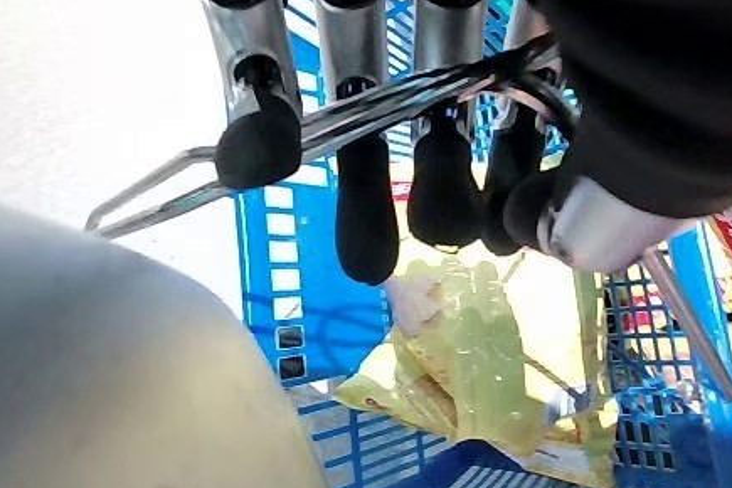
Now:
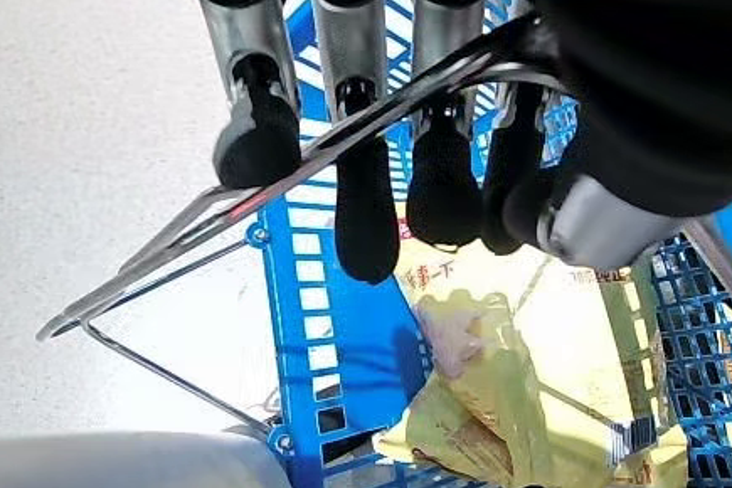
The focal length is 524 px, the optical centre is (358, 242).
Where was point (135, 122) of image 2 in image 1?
[57, 92]
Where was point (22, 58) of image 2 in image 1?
out of view
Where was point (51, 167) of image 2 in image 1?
out of view
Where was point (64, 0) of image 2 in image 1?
out of view
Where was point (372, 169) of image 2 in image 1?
on the gripper
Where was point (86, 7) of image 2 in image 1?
out of view
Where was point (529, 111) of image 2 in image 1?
on the gripper
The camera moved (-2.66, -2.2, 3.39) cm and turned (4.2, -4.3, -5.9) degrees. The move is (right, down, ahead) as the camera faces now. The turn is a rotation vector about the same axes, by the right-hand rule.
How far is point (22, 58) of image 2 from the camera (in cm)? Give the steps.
Match in image 1: out of view, so can't triangulate
Estimated depth ~ 70.5 cm
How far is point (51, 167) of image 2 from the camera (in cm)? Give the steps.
Match in image 1: out of view, so can't triangulate
Estimated depth ~ 67.3 cm
